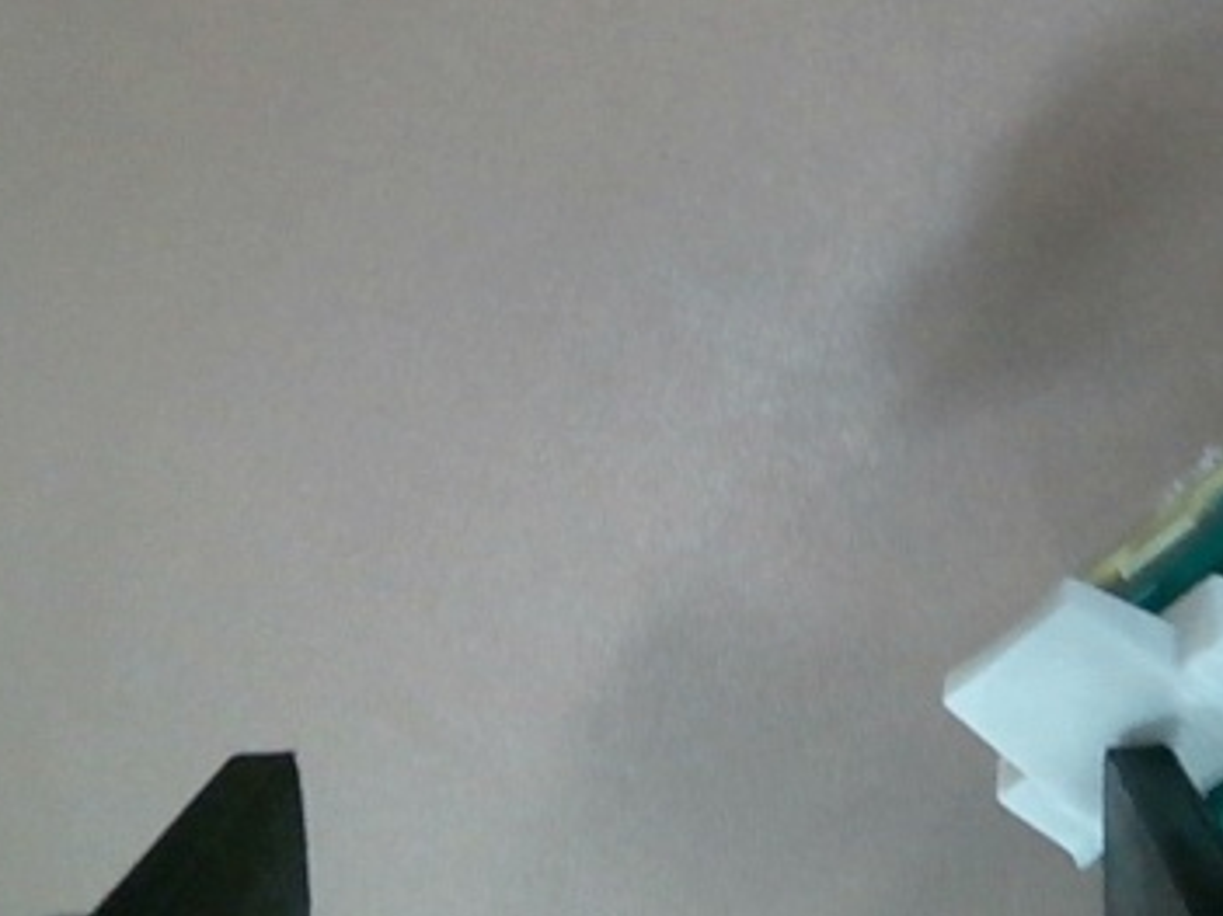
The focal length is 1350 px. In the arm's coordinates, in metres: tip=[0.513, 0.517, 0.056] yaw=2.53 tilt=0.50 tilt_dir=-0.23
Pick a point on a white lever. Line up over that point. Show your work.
White lever: pixel (1116, 705)
Where the gripper would land: (882, 564)
Offset right in the picture ≈ 0.047 m
Offset up in the picture ≈ 0.016 m (as if seen from straight overhead; perspective puts the point's pixel below the landing spot)
Picture right, in the arm's axes = (cos(yaw), sin(yaw)) = (cos(2.53), sin(2.53)) = (-0.819, 0.574)
Picture up, in the arm's axes = (-sin(yaw), cos(yaw)) = (-0.574, -0.819)
Move = offset right × picture right + offset up × picture up = 0.047 × (-0.819, 0.574) + 0.016 × (-0.574, -0.819) = (-0.048, 0.014) m
Target = tip + move = (0.513, 0.517) + (-0.048, 0.014) = (0.465, 0.531) m
Length of the move = √((-0.048)² + 0.014²) = 0.050 m
Already lined up (within 0.02 m)? 0.050 ≥ 0.02, so no
